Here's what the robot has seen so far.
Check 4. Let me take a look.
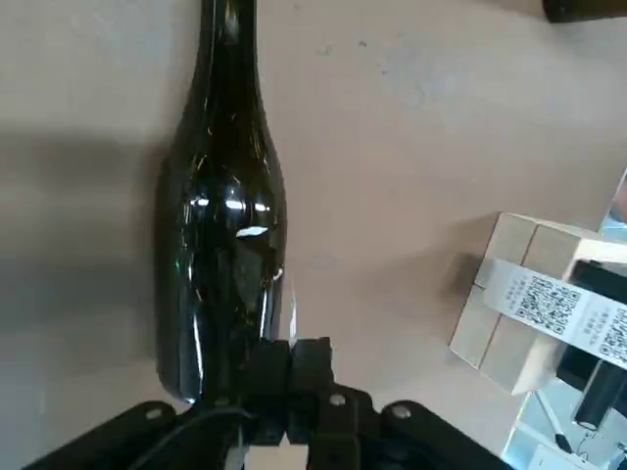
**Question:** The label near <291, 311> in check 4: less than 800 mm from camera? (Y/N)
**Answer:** Y

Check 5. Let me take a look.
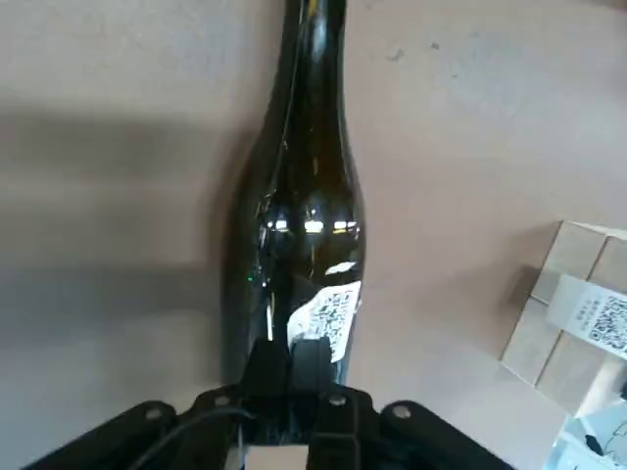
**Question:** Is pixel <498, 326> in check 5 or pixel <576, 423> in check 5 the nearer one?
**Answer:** pixel <498, 326> in check 5

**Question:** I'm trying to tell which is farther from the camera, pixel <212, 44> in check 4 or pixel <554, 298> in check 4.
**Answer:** pixel <554, 298> in check 4

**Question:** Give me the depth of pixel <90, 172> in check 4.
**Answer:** 237 mm

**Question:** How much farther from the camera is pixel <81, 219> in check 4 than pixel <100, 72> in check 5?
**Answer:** 56 mm

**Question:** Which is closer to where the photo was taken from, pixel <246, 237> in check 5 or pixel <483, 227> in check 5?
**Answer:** pixel <246, 237> in check 5

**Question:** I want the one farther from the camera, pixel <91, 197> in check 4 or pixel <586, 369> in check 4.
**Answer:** pixel <586, 369> in check 4

